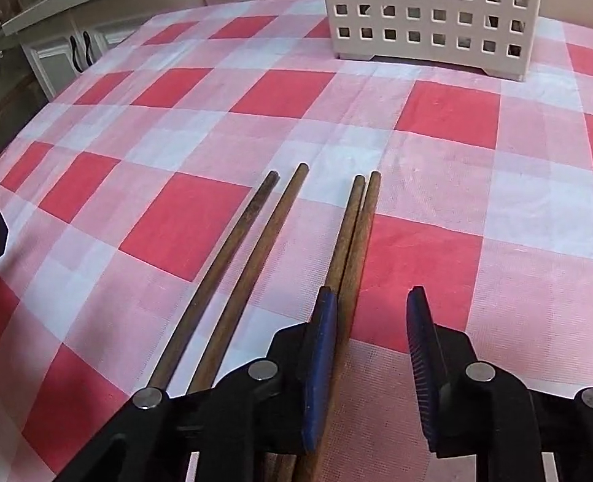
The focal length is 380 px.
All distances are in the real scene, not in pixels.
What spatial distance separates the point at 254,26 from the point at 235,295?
29.9cm

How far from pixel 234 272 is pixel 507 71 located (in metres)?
0.208

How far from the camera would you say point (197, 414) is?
3.02 inches

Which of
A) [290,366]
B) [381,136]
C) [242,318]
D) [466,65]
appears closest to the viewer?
[290,366]

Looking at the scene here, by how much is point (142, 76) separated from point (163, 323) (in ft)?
0.881

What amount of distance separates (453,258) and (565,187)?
7.3 cm

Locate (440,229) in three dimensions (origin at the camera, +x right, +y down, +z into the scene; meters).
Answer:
(0.060, -0.004, 0.151)

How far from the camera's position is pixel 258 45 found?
302 mm

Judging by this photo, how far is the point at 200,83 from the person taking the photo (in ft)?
0.912

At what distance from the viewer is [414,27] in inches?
8.21

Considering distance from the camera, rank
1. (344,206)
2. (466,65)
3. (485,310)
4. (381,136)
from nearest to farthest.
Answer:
(485,310)
(344,206)
(381,136)
(466,65)

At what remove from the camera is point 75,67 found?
692mm

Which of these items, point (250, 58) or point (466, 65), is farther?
point (250, 58)

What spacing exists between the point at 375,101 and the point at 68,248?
20.7cm

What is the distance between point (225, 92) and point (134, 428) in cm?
24.2

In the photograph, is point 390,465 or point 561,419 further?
point 390,465

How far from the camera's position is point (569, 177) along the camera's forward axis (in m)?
0.150

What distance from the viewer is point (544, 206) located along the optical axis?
0.144 meters

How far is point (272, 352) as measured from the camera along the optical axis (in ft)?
0.305

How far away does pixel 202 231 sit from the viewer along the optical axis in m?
0.180

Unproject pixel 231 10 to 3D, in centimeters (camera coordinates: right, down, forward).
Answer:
(-8.9, -26.7, 38.7)

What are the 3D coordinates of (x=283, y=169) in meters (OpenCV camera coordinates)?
(-0.007, -0.036, 0.194)

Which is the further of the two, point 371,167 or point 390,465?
point 371,167
